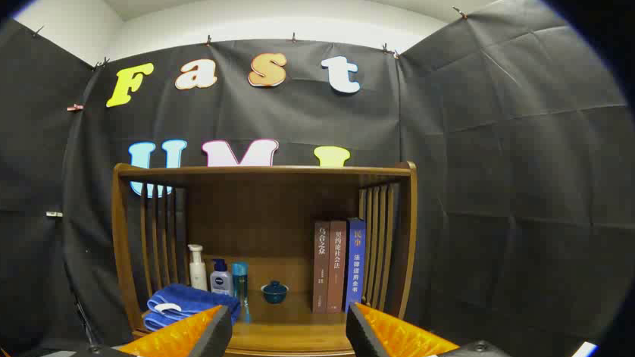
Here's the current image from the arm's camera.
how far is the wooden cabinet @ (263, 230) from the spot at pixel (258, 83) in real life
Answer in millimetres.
884 millimetres
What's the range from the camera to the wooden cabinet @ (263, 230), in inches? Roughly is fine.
28 inches
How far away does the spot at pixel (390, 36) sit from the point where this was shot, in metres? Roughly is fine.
1.37 metres
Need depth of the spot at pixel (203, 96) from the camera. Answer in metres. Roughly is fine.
1.10 metres
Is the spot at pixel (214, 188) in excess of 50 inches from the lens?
nope
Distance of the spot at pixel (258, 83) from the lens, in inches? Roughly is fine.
46 inches
